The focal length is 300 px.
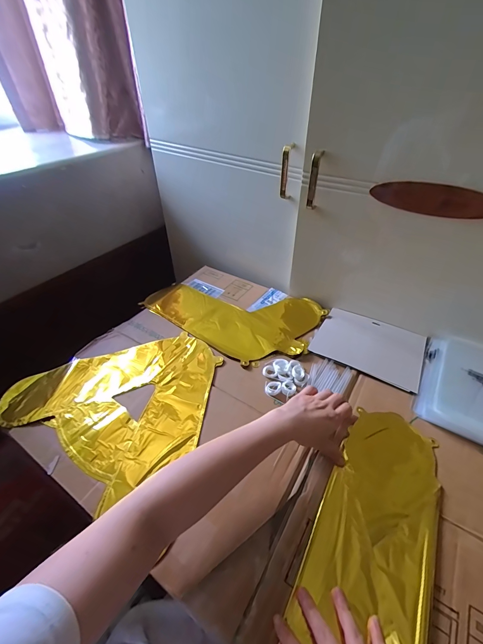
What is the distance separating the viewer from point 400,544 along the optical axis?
36.9 cm

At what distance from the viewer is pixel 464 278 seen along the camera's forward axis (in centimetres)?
60.3

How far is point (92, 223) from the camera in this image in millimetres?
977

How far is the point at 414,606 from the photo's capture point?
0.328 metres

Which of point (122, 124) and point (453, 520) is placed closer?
point (453, 520)

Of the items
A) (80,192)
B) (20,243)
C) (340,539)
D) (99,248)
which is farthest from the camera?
(99,248)

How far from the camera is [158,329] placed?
66.3 centimetres

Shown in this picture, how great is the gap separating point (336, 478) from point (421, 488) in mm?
114

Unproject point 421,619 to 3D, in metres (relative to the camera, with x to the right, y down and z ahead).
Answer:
(0.193, 0.318, 0.322)

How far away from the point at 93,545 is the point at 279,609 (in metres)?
0.222

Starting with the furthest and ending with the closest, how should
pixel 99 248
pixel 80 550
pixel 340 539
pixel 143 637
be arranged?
pixel 99 248
pixel 143 637
pixel 340 539
pixel 80 550

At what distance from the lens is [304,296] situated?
0.742 m

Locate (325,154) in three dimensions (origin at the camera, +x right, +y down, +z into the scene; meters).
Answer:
(0.154, -0.308, 0.553)

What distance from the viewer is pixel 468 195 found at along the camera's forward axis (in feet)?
1.554

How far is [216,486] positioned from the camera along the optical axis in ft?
1.137

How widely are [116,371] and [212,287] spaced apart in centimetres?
32.7

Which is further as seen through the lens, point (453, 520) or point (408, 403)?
point (408, 403)

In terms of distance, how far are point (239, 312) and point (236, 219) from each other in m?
0.416

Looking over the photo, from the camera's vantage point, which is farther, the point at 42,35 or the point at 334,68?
the point at 42,35

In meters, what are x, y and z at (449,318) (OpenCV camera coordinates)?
(0.439, -0.008, 0.633)

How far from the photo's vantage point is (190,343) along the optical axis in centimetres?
62.1

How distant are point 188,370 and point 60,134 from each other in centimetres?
136.6

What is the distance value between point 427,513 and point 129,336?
0.588 m
